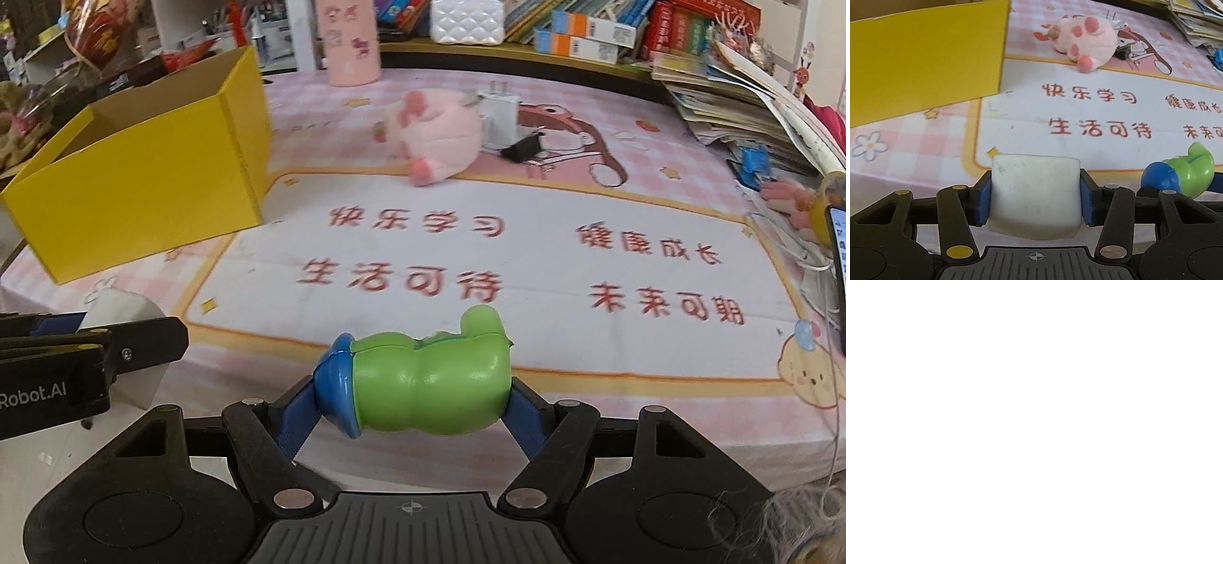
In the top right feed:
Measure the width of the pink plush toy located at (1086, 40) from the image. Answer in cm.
9.4cm
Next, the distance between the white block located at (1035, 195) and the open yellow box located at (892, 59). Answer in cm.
17.8cm
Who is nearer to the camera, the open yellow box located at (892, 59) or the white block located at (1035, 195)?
the white block
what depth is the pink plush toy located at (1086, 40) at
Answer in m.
0.361m
